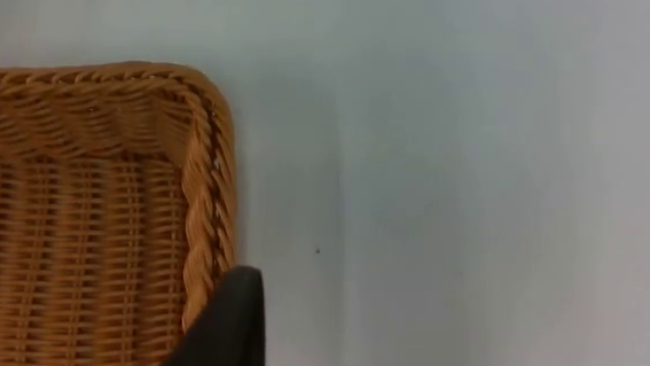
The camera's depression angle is 75°.
